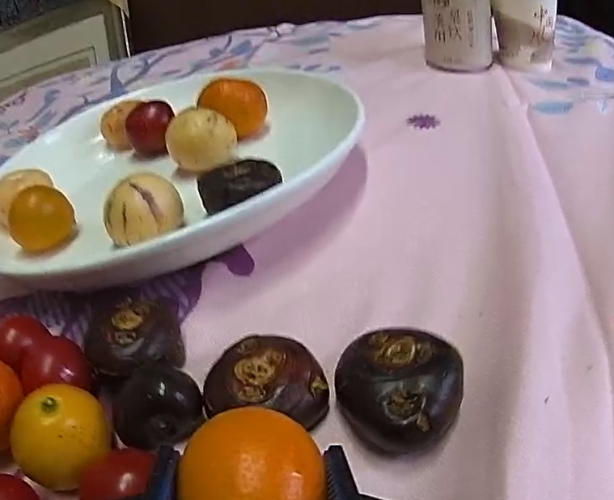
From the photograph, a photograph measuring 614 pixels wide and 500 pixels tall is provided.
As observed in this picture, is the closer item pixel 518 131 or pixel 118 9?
pixel 518 131

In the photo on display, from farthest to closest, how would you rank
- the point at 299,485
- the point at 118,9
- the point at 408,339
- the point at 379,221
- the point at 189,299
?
the point at 118,9 → the point at 379,221 → the point at 189,299 → the point at 408,339 → the point at 299,485

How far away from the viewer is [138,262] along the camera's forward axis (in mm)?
195

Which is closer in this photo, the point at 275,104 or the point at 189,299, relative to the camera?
the point at 189,299

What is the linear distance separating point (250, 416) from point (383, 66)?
0.42 meters

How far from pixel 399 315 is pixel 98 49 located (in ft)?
4.02

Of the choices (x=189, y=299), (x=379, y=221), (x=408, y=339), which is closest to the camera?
(x=408, y=339)

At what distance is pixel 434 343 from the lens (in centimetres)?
16.0

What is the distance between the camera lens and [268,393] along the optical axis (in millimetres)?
151

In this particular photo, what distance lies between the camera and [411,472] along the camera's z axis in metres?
0.14

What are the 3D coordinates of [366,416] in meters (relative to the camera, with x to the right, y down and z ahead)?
(0.019, 0.050, 0.145)

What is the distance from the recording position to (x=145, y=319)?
0.18 meters

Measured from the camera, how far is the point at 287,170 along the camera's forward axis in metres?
0.29

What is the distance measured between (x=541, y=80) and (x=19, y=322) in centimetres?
44.0

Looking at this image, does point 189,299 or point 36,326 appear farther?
point 189,299

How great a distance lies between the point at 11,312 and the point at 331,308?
0.563 ft

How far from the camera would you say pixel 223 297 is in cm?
21.8

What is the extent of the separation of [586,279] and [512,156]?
12.1 cm

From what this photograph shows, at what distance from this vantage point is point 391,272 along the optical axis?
0.22m

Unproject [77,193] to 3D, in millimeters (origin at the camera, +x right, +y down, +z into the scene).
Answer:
(-155, -43, 316)

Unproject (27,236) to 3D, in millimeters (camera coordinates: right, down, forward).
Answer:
(-152, -12, 244)

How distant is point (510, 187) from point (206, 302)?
0.17 metres

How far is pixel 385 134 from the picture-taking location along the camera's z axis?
331 millimetres
